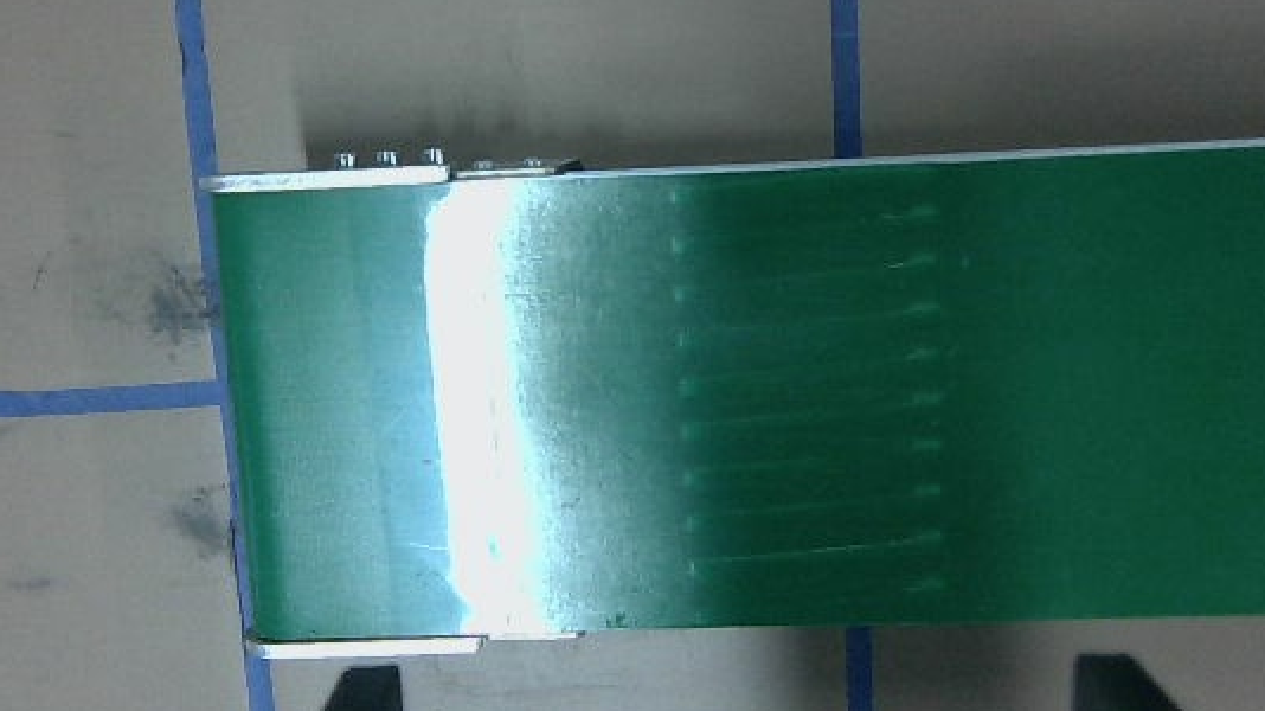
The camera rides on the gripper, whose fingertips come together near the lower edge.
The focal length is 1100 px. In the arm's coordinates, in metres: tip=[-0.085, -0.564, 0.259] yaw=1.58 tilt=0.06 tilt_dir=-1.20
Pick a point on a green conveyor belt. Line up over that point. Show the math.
Green conveyor belt: pixel (1024, 385)
Going straight down, the gripper lands at: (717, 395)
Error right in the picture ≈ 0.097 m
Error up in the picture ≈ 0.004 m
Picture right, in the arm's axes = (cos(yaw), sin(yaw)) = (cos(1.58), sin(1.58)) = (-0.009, 1.000)
Picture up, in the arm's axes = (-sin(yaw), cos(yaw)) = (-1.000, -0.009)
Move = error right * picture right + error up * picture up = 0.097 * (-0.009, 1.000) + 0.004 * (-1.000, -0.009) = (-0.005, 0.097) m
Target = tip + move = (-0.085, -0.564) + (-0.005, 0.097) = (-0.090, -0.467) m
Distance to move = sqrt((-0.005)^2 + 0.097^2) = 0.097 m
Already lined up (within 0.02 m)? 0.097 >= 0.02, so no
